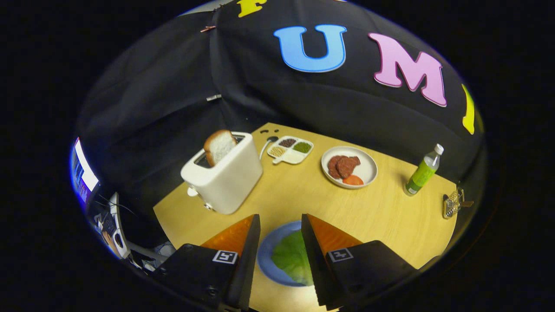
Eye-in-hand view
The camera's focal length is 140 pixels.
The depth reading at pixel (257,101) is 75.2 centimetres.
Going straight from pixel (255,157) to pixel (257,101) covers 53.6 centimetres.
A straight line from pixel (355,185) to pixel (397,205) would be 17.0 centimetres long.
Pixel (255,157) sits 39.1 centimetres from the camera.
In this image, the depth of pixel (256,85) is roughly 66.8 centimetres.
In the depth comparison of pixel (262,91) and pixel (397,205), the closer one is pixel (397,205).
